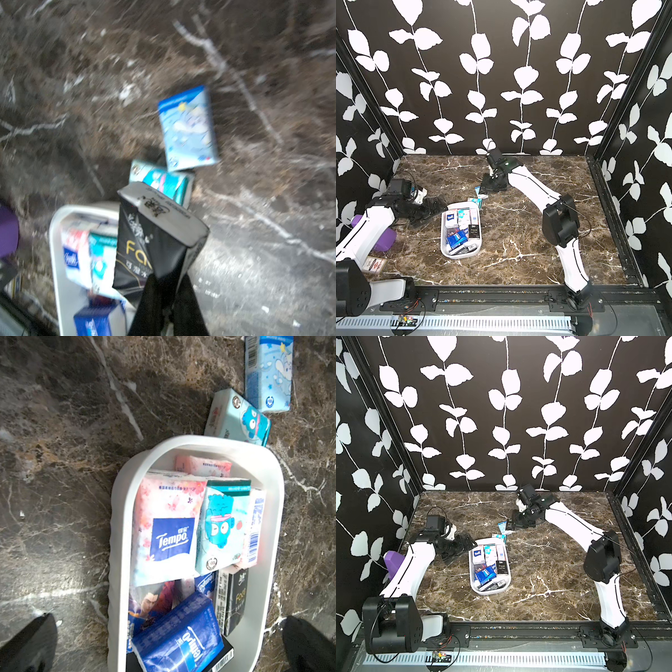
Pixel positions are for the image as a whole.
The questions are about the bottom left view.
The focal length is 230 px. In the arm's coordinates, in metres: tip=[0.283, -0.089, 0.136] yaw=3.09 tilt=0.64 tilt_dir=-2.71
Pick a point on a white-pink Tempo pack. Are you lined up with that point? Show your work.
White-pink Tempo pack: pixel (169, 532)
Spot straight below the gripper: (127, 574)
Gap right in the picture ≈ 0.031 m
Gap up in the picture ≈ 0.020 m
Picture right, in the arm's axes = (cos(yaw), sin(yaw)) = (cos(3.09), sin(3.09)) = (-0.999, 0.052)
Picture up, in the arm's axes = (-sin(yaw), cos(yaw)) = (-0.052, -0.999)
Move = gap right * picture right + gap up * picture up = 0.031 * (-0.999, 0.052) + 0.020 * (-0.052, -0.999) = (-0.032, -0.018) m
Target = tip + move = (0.283, -0.089) + (-0.032, -0.018) = (0.251, -0.107) m
Distance to move = sqrt((-0.032)^2 + (-0.018)^2) = 0.037 m
Lined up (within 0.02 m)? 0.037 >= 0.02, so no
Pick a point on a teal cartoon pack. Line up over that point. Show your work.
Teal cartoon pack: pixel (238, 418)
Spot straight below the gripper: (127, 574)
Gap right in the picture ≈ 0.128 m
Gap up in the picture ≈ 0.100 m
Picture right, in the arm's axes = (cos(yaw), sin(yaw)) = (cos(3.09), sin(3.09)) = (-0.999, 0.052)
Picture up, in the arm's axes = (-sin(yaw), cos(yaw)) = (-0.052, -0.999)
Move = gap right * picture right + gap up * picture up = 0.128 * (-0.999, 0.052) + 0.100 * (-0.052, -0.999) = (-0.133, -0.093) m
Target = tip + move = (0.283, -0.089) + (-0.133, -0.093) = (0.150, -0.182) m
Distance to move = sqrt((-0.133)^2 + (-0.093)^2) = 0.162 m
Lined up already (within 0.02 m)? 0.162 >= 0.02, so no
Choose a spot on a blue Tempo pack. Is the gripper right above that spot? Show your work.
Blue Tempo pack: pixel (178, 646)
Spot straight below the gripper: (127, 574)
Gap right in the picture ≈ 0.043 m
Gap up in the picture ≈ -0.074 m
Picture right, in the arm's axes = (cos(yaw), sin(yaw)) = (cos(3.09), sin(3.09)) = (-0.999, 0.052)
Picture up, in the arm's axes = (-sin(yaw), cos(yaw)) = (-0.052, -0.999)
Move = gap right * picture right + gap up * picture up = 0.043 * (-0.999, 0.052) + (-0.074) * (-0.052, -0.999) = (-0.039, 0.076) m
Target = tip + move = (0.283, -0.089) + (-0.039, 0.076) = (0.244, -0.013) m
Distance to move = sqrt((-0.039)^2 + 0.076^2) = 0.085 m
Lined up (within 0.02 m)? 0.085 >= 0.02, so no
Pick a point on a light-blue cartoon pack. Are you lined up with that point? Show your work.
Light-blue cartoon pack: pixel (269, 369)
Spot straight below the gripper: (127, 574)
Gap right in the picture ≈ 0.173 m
Gap up in the picture ≈ 0.148 m
Picture right, in the arm's axes = (cos(yaw), sin(yaw)) = (cos(3.09), sin(3.09)) = (-0.999, 0.052)
Picture up, in the arm's axes = (-sin(yaw), cos(yaw)) = (-0.052, -0.999)
Move = gap right * picture right + gap up * picture up = 0.173 * (-0.999, 0.052) + 0.148 * (-0.052, -0.999) = (-0.181, -0.139) m
Target = tip + move = (0.283, -0.089) + (-0.181, -0.139) = (0.102, -0.228) m
Distance to move = sqrt((-0.181)^2 + (-0.139)^2) = 0.228 m
Lined up (within 0.02 m)? 0.228 >= 0.02, so no
